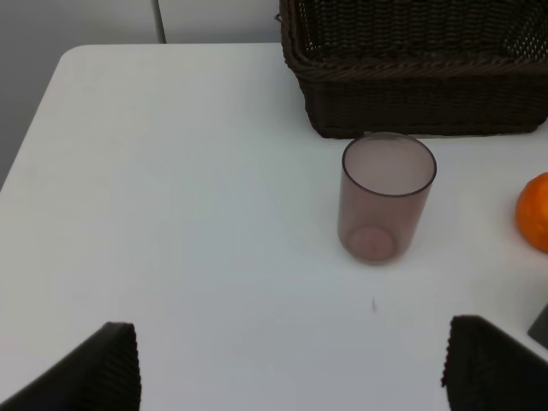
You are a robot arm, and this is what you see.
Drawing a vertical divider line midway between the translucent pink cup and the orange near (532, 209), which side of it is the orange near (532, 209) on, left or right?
right
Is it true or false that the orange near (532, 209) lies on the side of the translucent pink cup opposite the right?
false
